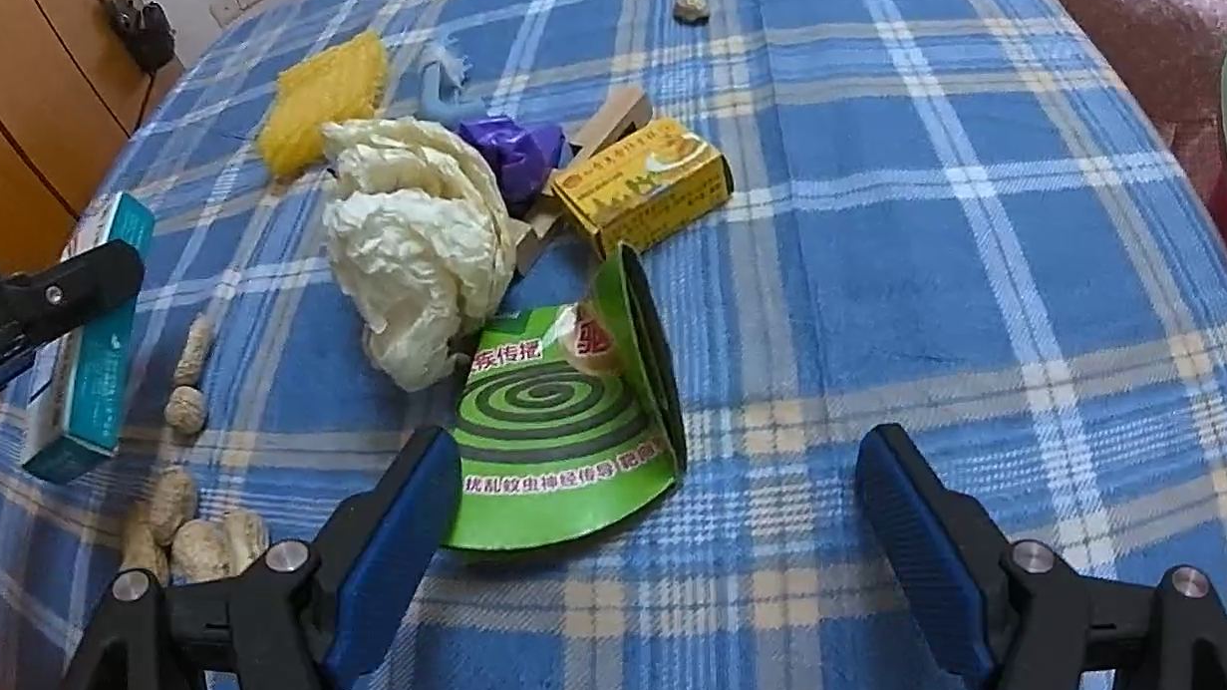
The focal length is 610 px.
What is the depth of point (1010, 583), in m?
0.066
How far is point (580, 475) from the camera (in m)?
0.123
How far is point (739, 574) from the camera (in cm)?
11.2
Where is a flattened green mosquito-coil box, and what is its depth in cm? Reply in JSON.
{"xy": [555, 427], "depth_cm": 13.0}
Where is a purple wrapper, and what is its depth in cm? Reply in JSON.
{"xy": [515, 153], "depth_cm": 16.3}
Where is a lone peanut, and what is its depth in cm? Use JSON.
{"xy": [692, 5], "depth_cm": 23.4}
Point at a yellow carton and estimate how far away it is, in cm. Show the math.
Location: (645, 182)
Edges: (572, 227), (716, 148)
Apparent size = sqrt((716 - 572)^2 + (227 - 148)^2) = 164 px
True size ≈ 4.4 cm
Depth = focal length * true size / apparent size = 610 * 4.4 / 164 = 16.4 cm
